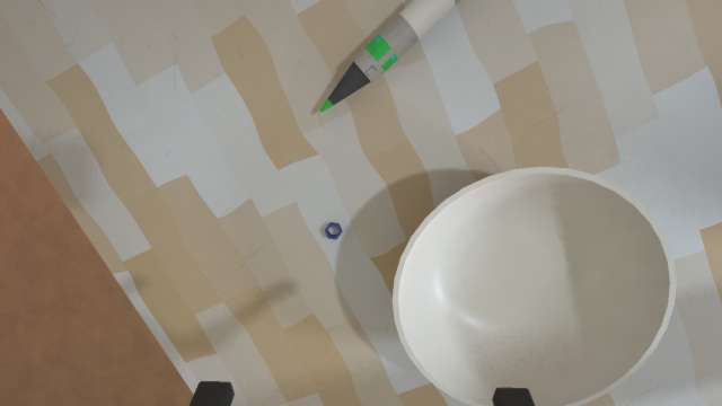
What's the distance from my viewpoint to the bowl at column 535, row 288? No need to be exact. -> 23 centimeters.
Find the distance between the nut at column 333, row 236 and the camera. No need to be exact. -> 23 centimeters.
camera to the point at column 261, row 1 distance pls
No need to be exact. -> 20 centimeters.
